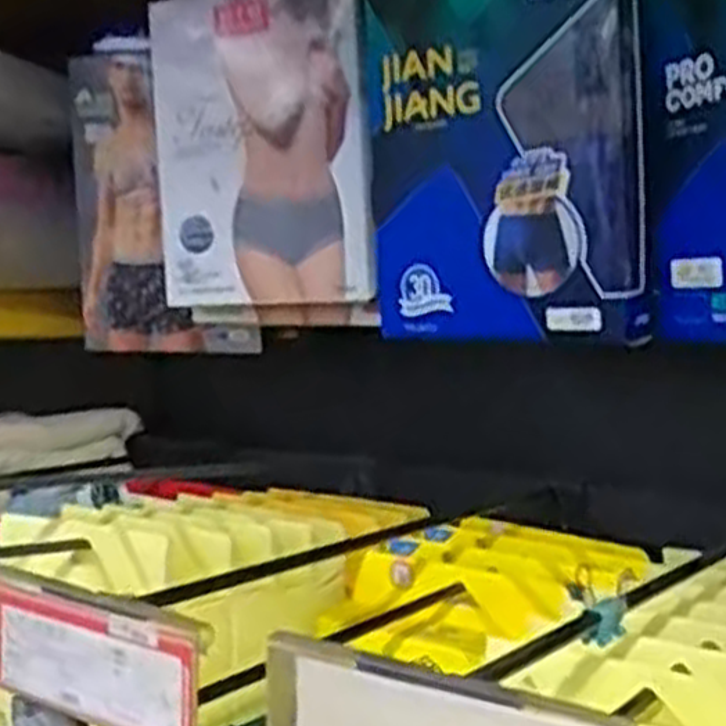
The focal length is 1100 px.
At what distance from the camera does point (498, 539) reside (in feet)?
2.01

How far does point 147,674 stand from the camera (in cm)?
33.0

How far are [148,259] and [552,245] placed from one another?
0.31 meters

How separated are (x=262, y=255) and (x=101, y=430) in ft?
0.96

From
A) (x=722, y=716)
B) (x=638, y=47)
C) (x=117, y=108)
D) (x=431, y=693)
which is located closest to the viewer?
(x=431, y=693)

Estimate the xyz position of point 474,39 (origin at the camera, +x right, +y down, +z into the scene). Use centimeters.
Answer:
(4.9, -14.4, 49.2)

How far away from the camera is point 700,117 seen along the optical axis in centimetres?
46.3

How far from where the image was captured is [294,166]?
0.58m

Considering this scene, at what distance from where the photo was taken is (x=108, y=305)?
0.73 metres

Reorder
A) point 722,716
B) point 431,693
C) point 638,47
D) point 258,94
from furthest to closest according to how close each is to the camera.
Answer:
1. point 258,94
2. point 638,47
3. point 722,716
4. point 431,693

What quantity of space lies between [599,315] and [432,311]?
0.280 feet

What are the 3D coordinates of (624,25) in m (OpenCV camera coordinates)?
(0.109, -0.141, 0.466)

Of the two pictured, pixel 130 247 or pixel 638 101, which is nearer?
pixel 638 101

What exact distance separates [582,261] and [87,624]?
10.32 inches

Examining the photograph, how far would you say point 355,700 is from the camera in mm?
282

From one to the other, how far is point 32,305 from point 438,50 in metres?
0.38

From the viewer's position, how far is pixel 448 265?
1.715 ft

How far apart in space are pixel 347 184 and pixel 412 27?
0.09 metres

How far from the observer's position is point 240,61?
1.877ft

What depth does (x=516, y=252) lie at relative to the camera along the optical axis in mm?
501

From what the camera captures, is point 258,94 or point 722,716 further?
point 258,94

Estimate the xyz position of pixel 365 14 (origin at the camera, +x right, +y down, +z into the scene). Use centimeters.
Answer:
(0.1, -16.9, 53.3)

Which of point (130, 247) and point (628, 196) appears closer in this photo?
point (628, 196)
